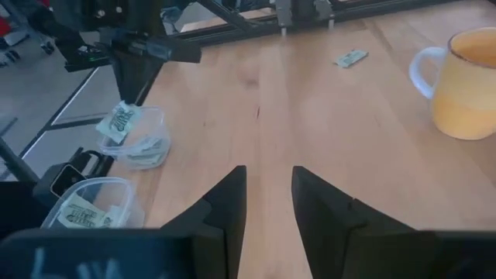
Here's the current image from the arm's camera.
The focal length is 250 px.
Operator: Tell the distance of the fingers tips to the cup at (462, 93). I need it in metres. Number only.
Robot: 0.262
